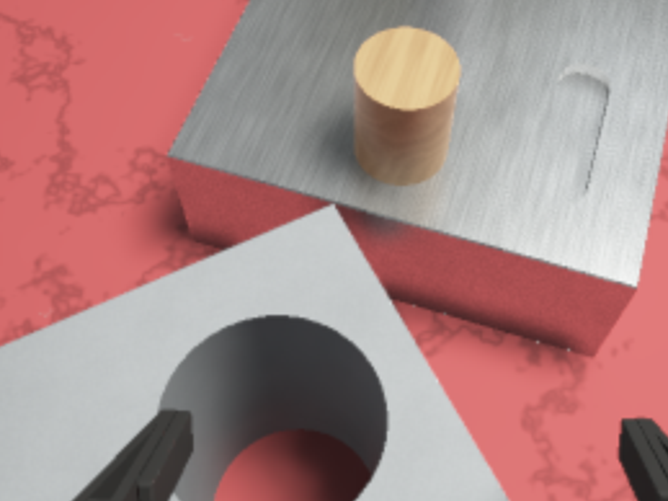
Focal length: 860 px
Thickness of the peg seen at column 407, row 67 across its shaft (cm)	2.6
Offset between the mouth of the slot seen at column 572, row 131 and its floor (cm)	0.4
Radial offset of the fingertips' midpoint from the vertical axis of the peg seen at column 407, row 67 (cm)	10.1
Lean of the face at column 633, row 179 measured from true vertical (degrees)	90
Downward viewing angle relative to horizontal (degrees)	61
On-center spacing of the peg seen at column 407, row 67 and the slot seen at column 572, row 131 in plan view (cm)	4.9
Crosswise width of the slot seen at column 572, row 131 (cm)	1.5
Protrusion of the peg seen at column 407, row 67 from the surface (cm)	3.3
